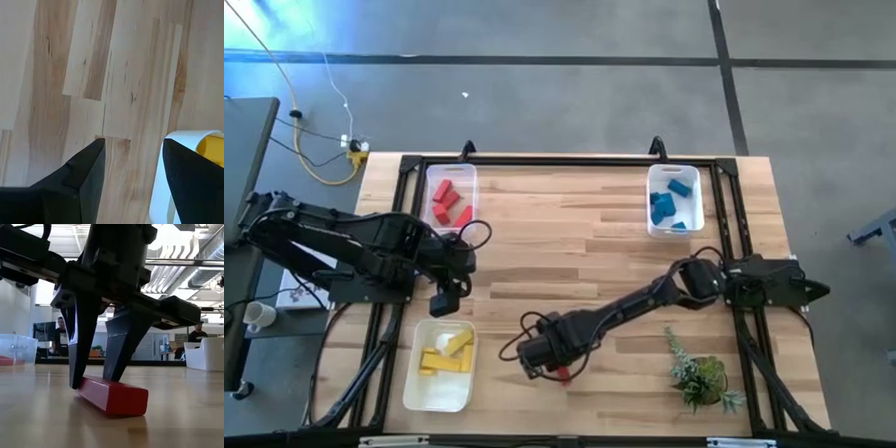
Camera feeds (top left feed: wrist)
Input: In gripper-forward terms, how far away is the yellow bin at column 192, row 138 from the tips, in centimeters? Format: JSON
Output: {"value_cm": 7.2}
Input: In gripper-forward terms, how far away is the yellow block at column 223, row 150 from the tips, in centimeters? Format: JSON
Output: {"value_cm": 10.8}
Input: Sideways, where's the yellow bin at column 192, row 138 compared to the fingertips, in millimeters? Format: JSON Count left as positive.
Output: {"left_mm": -58}
